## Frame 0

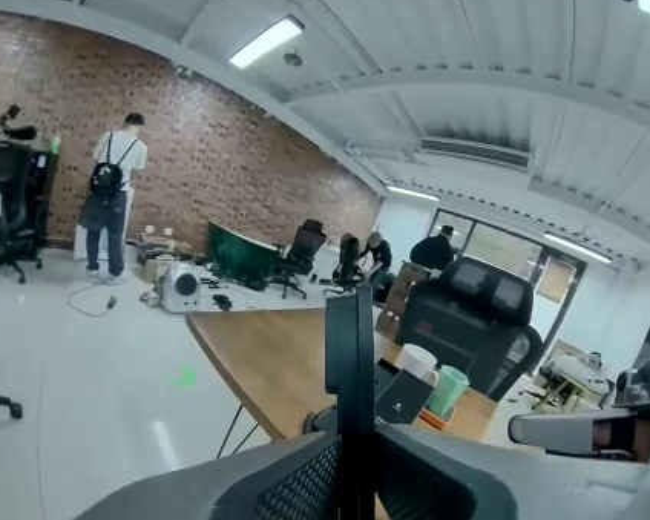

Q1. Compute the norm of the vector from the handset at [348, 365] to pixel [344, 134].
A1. 436 centimetres.

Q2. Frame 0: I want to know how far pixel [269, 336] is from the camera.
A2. 53 centimetres.

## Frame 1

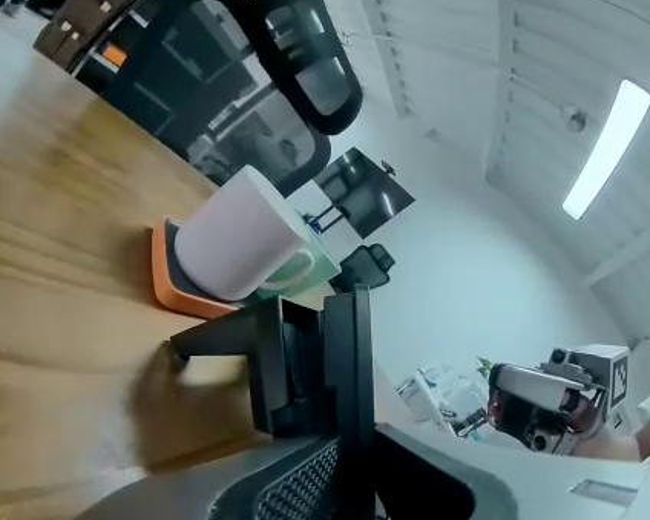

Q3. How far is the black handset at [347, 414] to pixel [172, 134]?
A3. 50 centimetres.

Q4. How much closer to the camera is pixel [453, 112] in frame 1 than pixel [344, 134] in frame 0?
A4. 150 centimetres.

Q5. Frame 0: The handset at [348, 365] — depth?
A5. 9 centimetres.

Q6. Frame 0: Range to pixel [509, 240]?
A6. 356 centimetres.

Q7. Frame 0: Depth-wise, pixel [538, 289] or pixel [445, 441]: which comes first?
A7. Pixel [445, 441].

